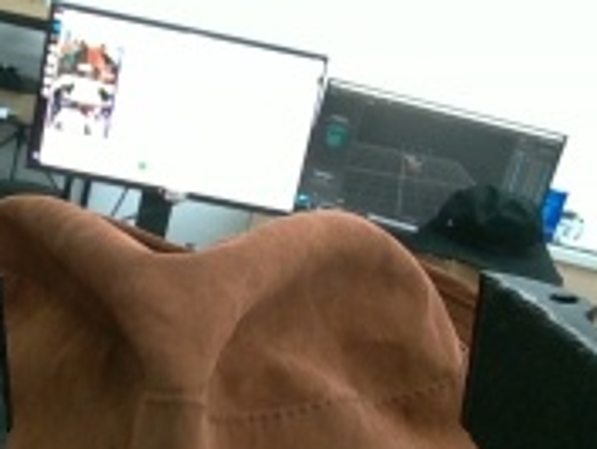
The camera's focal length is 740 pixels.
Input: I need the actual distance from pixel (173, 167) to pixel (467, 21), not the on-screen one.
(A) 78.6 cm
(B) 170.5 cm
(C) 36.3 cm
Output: (B) 170.5 cm
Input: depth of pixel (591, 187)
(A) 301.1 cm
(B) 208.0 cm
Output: (A) 301.1 cm
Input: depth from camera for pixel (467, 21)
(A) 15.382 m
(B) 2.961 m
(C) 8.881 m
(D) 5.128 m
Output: (B) 2.961 m
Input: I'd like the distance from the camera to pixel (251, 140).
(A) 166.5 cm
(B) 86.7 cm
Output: (A) 166.5 cm
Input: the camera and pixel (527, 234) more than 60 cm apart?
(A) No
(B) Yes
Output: (B) Yes
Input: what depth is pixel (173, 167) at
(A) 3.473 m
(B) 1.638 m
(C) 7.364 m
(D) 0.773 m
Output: (B) 1.638 m
